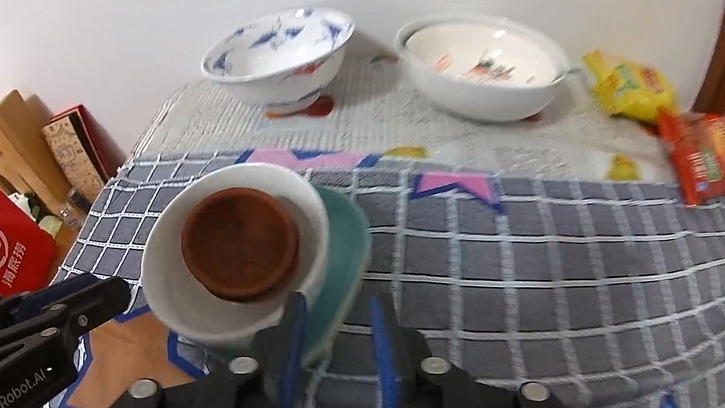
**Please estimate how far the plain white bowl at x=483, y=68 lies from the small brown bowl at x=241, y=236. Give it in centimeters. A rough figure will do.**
around 36 centimetres

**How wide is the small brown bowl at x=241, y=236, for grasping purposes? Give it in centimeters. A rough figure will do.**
around 7 centimetres

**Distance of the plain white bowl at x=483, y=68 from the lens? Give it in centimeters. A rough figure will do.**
around 37 centimetres

